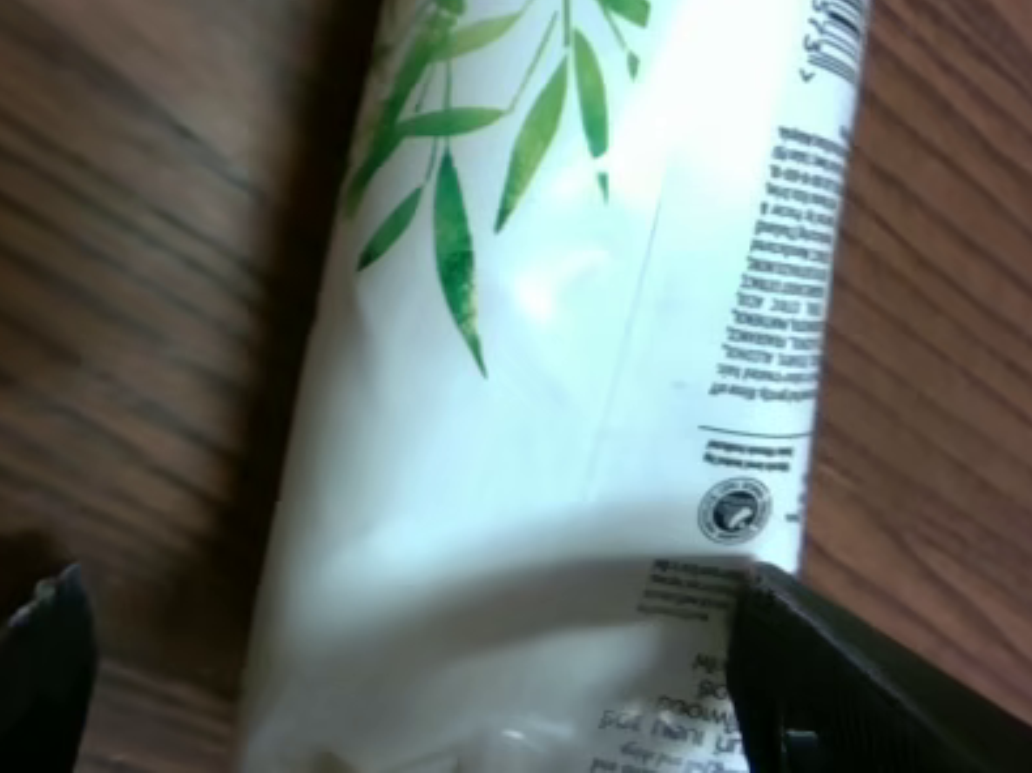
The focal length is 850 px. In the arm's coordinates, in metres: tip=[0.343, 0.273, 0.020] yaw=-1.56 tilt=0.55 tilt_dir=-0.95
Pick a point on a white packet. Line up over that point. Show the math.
White packet: at (552, 445)
Spot straight below the gripper: (406, 609)
Gap right in the image ~ 0.010 m
Gap up in the image ~ 0.021 m
Image right, in the arm's axes = (cos(yaw), sin(yaw)) = (cos(-1.56), sin(-1.56)) = (0.011, -1.000)
Image up, in the arm's axes = (-sin(yaw), cos(yaw)) = (1.000, 0.011)
Move = gap right * image right + gap up * image up = 0.010 * (0.011, -1.000) + 0.021 * (1.000, 0.011) = (0.021, -0.010) m
Goal = tip + move = (0.343, 0.273) + (0.021, -0.010) = (0.364, 0.263) m
Distance to move = sqrt(0.021**2 + (-0.010)**2) = 0.023 m
Lined up before moving (within 0.02 m)? 0.023 >= 0.02, so no
